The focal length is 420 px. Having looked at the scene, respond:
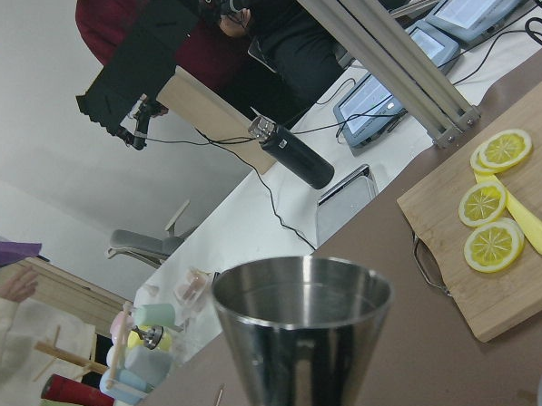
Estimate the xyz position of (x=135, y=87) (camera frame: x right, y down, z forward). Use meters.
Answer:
(-0.362, -0.310, 1.126)

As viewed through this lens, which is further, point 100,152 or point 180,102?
point 100,152

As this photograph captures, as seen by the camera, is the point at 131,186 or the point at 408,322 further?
the point at 131,186

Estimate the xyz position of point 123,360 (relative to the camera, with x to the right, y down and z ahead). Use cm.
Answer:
(-34.4, 36.9, 98.1)

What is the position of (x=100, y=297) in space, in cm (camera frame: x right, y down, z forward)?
(-90.6, 50.4, 222.6)

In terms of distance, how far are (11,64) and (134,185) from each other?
0.937m

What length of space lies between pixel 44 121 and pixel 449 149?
2430 millimetres

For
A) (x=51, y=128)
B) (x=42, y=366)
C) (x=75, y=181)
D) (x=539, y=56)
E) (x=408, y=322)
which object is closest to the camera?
(x=408, y=322)

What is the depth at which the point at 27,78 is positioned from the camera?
7.511 feet

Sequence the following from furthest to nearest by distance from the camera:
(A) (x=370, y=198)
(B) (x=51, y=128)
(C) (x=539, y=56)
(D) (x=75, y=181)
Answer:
1. (D) (x=75, y=181)
2. (B) (x=51, y=128)
3. (A) (x=370, y=198)
4. (C) (x=539, y=56)

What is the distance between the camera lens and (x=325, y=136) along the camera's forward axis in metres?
1.141

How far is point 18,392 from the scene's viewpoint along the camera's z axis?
109.0 cm

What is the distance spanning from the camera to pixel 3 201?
8.604 ft

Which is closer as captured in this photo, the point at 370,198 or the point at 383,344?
the point at 383,344

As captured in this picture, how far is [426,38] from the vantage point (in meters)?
0.944

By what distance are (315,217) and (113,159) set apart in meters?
1.970

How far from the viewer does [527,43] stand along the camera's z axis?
73.3cm

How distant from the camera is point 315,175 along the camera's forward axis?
3.230ft

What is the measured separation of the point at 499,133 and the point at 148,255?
1458 millimetres

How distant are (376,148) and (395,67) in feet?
1.336

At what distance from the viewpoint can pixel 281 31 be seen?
1.479 metres

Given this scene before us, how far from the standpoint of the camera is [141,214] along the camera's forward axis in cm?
280.4

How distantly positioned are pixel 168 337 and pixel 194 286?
0.254 meters
